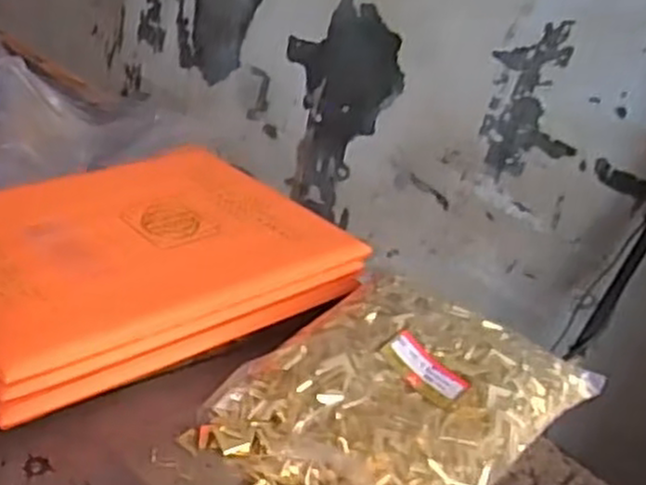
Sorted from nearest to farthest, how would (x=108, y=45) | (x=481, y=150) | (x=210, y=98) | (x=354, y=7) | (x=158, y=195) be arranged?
(x=158, y=195)
(x=481, y=150)
(x=354, y=7)
(x=210, y=98)
(x=108, y=45)

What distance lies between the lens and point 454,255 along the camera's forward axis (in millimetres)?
1250

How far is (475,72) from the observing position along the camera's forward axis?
1.169 m

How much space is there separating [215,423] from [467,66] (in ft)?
2.679

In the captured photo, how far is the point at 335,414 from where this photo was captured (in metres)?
0.505

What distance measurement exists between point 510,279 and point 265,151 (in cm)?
58.5

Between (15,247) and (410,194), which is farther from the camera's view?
(410,194)

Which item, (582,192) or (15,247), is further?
(582,192)

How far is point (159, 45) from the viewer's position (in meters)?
1.798

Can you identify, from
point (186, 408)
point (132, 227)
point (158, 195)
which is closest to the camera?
point (186, 408)

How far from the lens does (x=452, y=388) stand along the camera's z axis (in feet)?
1.726

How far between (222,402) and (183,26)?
1.365 metres

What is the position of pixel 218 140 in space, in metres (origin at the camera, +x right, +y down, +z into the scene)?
(-0.237, -0.225, 1.647)

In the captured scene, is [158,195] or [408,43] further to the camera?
[408,43]

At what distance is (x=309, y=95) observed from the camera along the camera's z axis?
143.7 centimetres

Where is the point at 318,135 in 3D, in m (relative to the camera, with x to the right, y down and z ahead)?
(-0.018, -0.200, 1.440)

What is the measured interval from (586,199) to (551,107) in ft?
0.425

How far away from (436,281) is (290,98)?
46.7 cm

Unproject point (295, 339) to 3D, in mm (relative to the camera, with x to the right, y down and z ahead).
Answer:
(-23, 72, 555)

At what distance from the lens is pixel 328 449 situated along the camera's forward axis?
48.6 cm

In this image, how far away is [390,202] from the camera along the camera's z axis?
133.3cm

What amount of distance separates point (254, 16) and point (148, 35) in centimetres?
43.4

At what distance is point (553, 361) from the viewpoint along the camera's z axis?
600mm
